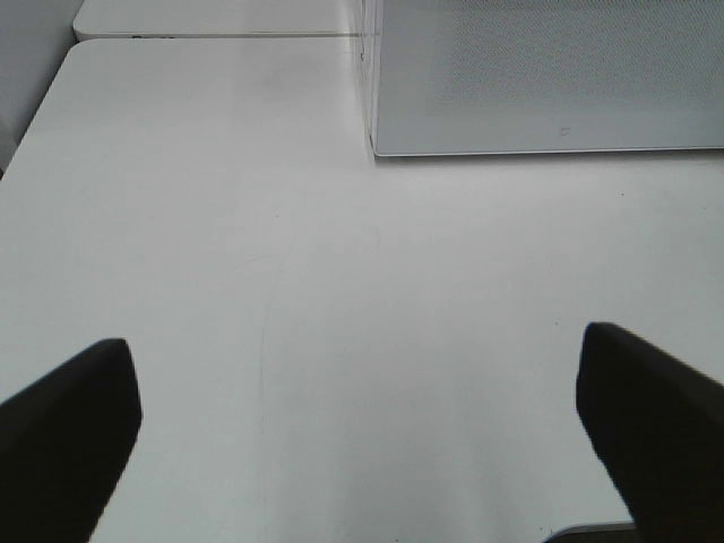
Question: Find how much the microwave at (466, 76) is above or below the end effector axis, per the wrist camera. No need to be exact.
Answer: Around 39 millimeters up, I think.

Question: Give the horizontal offset in the image from the fingertips to the microwave. No need to be exact.
Answer: Best guess: 97 millimeters right.

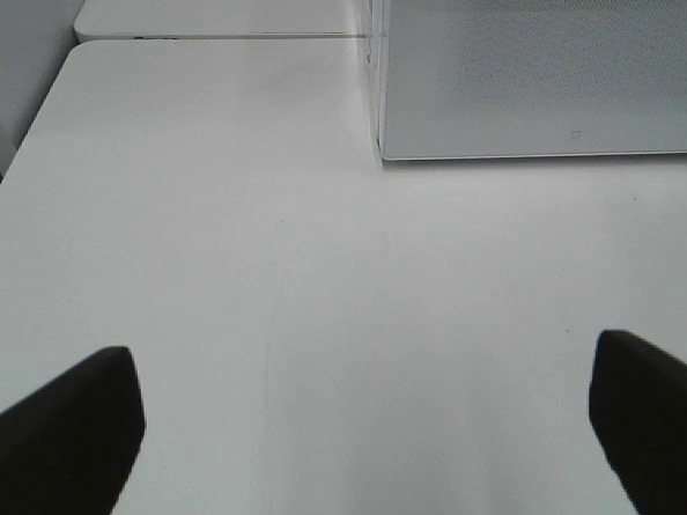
Question: Find how much the microwave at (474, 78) is above or below the end effector axis, per the wrist camera. No need to be exact.
Answer: Around 39 millimeters up, I think.

Question: Give the horizontal offset in the image from the fingertips to the microwave. No need to be exact.
Answer: Best guess: 95 millimeters right.

